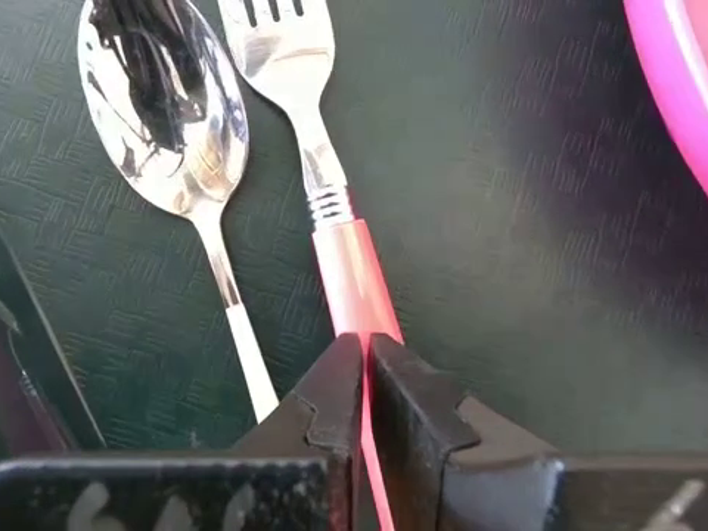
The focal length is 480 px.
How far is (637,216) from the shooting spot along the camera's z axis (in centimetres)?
13.4

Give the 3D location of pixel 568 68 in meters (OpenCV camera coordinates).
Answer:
(0.058, -0.053, 0.133)

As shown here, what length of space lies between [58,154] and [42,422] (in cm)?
6.8

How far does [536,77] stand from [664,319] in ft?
0.242

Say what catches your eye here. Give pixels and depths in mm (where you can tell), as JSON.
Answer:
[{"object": "spoon", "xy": [162, 103], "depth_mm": 118}, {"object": "tines", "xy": [280, 31], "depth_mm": 122}, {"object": "fork", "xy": [365, 375]}]

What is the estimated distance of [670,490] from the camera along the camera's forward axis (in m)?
0.037

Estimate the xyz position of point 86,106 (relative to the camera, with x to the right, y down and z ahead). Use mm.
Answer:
(-69, -41, 117)

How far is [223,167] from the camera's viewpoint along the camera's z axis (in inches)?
4.68

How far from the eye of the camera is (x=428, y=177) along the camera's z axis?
12.7cm

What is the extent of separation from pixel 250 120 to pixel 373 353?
69mm

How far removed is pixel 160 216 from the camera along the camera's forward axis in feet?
0.388

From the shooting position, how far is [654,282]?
133 mm

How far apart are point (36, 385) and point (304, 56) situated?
107 millimetres

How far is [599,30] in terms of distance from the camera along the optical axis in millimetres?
135

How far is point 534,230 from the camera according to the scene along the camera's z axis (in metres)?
0.130
